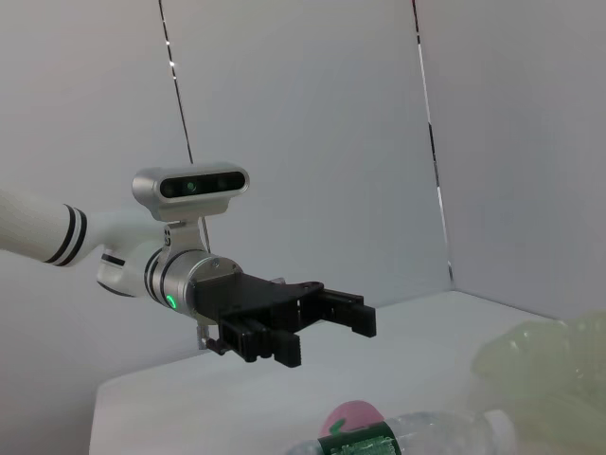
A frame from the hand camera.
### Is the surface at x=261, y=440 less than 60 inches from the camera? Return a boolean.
True

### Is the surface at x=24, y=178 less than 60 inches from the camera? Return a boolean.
True

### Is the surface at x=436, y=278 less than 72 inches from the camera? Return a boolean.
True

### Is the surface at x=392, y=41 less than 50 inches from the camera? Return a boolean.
True

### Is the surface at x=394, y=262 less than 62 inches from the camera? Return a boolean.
True

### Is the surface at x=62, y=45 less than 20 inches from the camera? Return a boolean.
False

